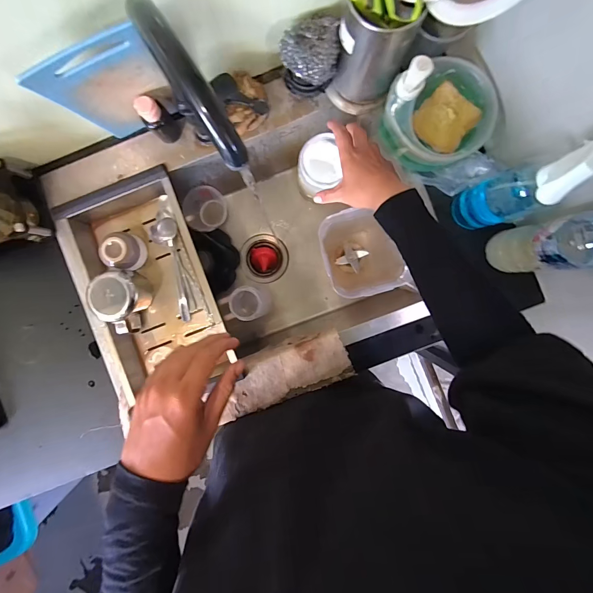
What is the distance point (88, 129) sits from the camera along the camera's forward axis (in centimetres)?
50.5

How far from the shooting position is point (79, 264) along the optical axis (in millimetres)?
552

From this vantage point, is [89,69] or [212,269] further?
[212,269]

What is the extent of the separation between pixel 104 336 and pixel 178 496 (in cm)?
36.1

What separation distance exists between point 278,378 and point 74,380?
363 mm

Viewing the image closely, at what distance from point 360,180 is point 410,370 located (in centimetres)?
118.0

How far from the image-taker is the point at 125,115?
0.48 meters

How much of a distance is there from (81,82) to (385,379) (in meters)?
1.41

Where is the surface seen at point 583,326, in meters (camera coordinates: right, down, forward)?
(0.409, 0.041, 0.498)

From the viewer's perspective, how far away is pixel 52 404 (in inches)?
23.03

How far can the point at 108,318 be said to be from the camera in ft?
1.76

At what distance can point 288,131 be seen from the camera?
1.853 ft

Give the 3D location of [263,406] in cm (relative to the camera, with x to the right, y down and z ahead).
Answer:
(-5.6, 18.4, 57.2)

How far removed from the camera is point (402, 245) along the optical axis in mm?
430

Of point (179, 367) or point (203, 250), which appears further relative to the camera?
point (203, 250)

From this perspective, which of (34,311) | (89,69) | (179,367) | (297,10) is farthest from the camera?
(34,311)

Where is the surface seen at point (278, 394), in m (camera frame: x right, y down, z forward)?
(-0.032, 0.164, 0.572)

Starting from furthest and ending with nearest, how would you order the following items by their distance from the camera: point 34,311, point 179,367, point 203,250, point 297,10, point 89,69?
point 203,250, point 34,311, point 297,10, point 89,69, point 179,367

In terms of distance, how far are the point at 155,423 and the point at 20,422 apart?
46.9 cm

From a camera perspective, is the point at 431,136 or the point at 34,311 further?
the point at 34,311

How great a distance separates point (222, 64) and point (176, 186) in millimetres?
218

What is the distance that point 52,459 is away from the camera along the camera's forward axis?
594 mm

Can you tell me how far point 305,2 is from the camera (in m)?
0.43
